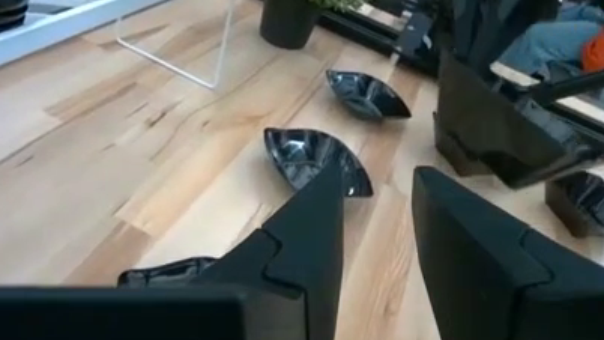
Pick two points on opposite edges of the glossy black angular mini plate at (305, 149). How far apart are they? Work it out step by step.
Physical span ≈ 8.2 cm
Edges: (269, 156), (360, 166)
Span in the image = √((360 − 269)² + (166 − 156)²) = 92 px
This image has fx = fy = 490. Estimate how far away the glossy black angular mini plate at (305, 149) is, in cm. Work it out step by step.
Depth = focal length × physical span ÷ span in the image = 490 × 8.2 ÷ 92 = 43.7 cm
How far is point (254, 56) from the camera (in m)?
0.608
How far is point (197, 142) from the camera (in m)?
0.441
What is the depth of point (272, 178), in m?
0.433
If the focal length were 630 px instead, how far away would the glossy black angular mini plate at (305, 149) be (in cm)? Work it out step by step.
Depth = focal length × physical span ÷ span in the image = 630 × 8.2 ÷ 92 = 56.2 cm
